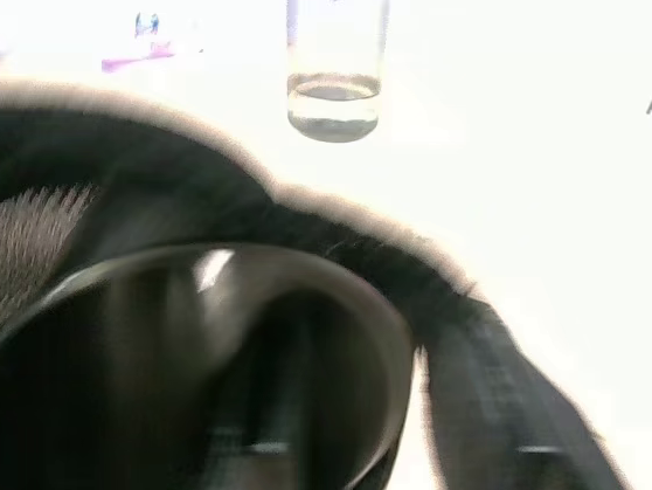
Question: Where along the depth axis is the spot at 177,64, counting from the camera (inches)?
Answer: I'd estimate 21.9 in.

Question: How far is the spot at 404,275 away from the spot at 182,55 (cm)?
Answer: About 56.4 cm.

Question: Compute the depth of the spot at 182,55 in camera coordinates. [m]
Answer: Close to 0.553 m.

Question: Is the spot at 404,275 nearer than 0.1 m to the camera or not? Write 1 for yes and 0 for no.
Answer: 1

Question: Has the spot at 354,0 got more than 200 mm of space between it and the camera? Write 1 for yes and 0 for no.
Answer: 1

